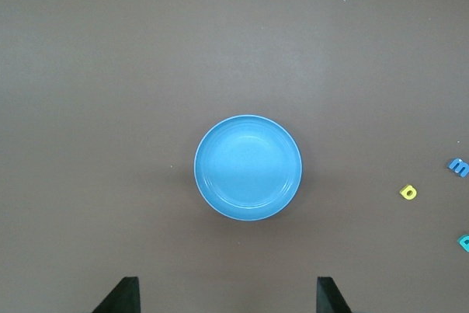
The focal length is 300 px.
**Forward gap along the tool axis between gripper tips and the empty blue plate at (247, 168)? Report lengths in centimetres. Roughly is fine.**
About 41 cm, forward only.

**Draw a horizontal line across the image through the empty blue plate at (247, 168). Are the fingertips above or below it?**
The fingertips appear below the empty blue plate at (247, 168) in the image.

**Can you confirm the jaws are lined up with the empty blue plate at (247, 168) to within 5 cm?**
yes

